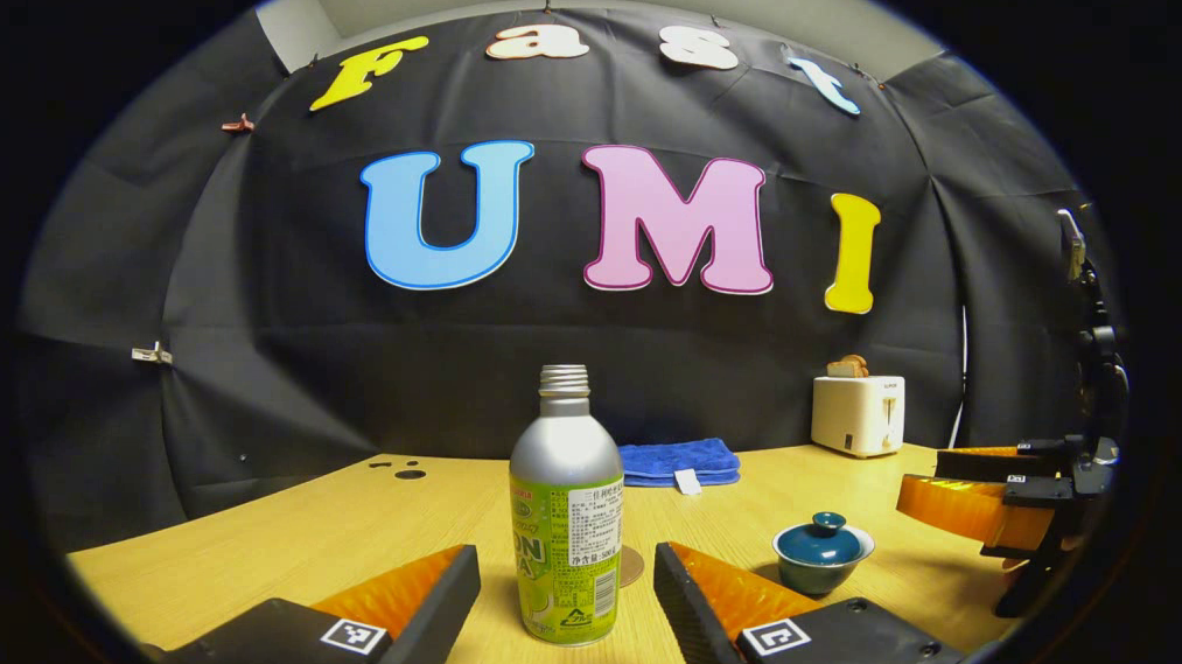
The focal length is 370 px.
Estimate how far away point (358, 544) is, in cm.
31.4
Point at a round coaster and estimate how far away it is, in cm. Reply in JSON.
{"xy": [634, 565], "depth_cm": 29.1}
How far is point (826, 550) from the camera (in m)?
0.191
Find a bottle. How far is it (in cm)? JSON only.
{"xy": [566, 474], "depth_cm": 17.5}
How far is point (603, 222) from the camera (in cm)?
57.7
